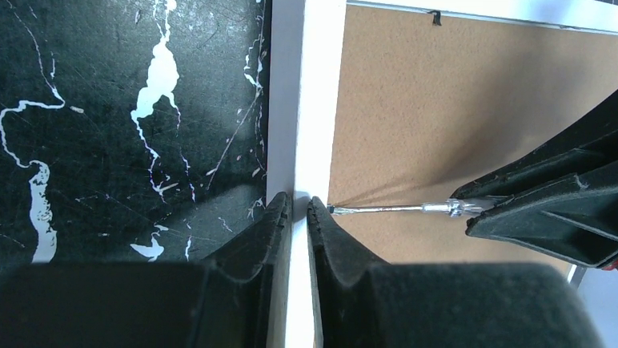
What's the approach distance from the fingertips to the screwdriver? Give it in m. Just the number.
0.014

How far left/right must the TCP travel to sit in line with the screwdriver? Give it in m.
right 0.083

